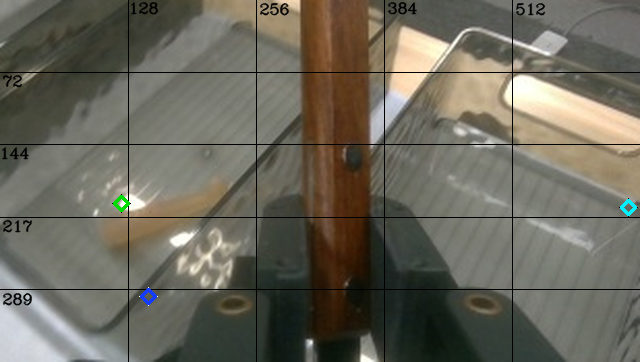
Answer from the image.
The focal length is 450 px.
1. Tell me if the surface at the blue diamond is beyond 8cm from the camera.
Yes.
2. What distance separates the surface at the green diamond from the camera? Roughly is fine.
29cm.
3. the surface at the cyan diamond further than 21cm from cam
Yes.
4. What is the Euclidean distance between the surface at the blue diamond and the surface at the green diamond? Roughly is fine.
13cm.
